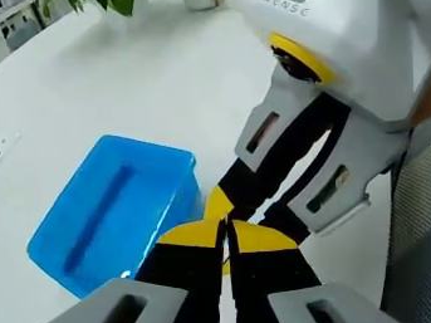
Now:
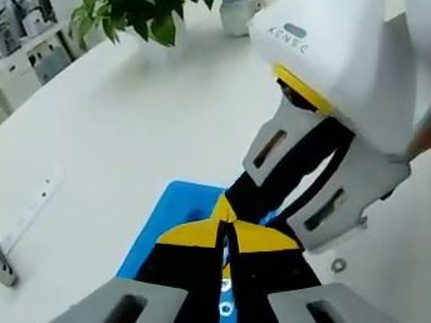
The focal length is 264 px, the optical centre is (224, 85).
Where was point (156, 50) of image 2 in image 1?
[117, 21]
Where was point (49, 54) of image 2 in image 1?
[22, 26]
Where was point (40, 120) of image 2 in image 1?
[5, 85]
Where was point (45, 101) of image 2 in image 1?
[11, 67]
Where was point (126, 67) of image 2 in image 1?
[88, 36]
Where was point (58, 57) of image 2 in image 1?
[31, 28]
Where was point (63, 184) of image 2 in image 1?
[18, 143]
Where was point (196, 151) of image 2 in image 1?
[138, 113]
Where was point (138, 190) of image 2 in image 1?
[82, 148]
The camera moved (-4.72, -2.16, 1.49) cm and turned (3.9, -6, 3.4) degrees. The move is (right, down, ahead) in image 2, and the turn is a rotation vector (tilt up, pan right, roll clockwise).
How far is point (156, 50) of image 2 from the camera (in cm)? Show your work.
Match in image 1: (117, 21)
Lens distortion: too large to triangulate
Depth ≈ 72.1 cm
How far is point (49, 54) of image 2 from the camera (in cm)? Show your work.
Match in image 1: (22, 26)
Lens distortion: too large to triangulate
Depth ≈ 251.0 cm
